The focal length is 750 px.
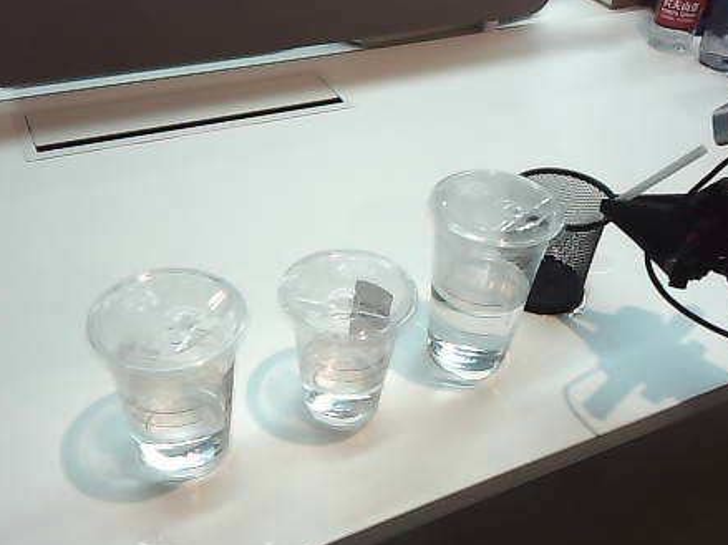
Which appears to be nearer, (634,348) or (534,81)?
(634,348)

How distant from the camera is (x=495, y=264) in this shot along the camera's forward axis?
0.517m

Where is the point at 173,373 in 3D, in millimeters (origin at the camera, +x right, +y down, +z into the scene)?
(-111, 59, 433)

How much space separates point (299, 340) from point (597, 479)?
1106 mm

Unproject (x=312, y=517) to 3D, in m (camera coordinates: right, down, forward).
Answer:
(-0.034, 0.163, 0.496)

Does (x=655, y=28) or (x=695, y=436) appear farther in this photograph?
(x=695, y=436)

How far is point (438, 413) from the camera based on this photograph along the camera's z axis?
57.6cm

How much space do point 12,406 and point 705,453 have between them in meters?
1.366

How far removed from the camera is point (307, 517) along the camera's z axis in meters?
0.496

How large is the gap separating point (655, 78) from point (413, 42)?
0.351m

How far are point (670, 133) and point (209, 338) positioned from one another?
0.734 m

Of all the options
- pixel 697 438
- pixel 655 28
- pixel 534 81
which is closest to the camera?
pixel 534 81

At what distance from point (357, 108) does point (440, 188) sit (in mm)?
447

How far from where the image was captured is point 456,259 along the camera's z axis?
527mm

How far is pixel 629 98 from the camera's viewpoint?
3.404 ft

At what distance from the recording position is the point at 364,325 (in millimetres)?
494

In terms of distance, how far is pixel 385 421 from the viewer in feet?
1.852

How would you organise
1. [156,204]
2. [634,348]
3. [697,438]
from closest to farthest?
[634,348]
[156,204]
[697,438]

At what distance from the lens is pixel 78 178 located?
79.8 cm

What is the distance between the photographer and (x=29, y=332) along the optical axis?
0.614 metres

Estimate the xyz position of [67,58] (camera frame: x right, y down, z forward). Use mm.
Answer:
(-361, -260, 916)

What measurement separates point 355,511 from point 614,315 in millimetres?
314

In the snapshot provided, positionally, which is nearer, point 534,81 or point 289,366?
point 289,366
